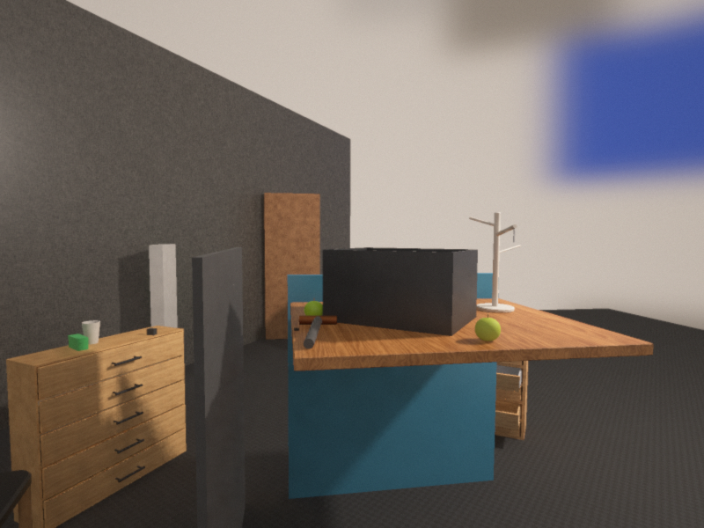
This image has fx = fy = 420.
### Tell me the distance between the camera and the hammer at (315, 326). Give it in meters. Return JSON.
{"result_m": 1.09}

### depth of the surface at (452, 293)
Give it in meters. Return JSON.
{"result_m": 1.10}

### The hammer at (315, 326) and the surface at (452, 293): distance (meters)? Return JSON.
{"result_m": 0.37}

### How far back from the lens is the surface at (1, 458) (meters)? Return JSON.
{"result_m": 2.03}

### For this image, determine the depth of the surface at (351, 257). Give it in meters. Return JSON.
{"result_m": 1.23}

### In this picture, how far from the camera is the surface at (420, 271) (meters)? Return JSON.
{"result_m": 1.13}

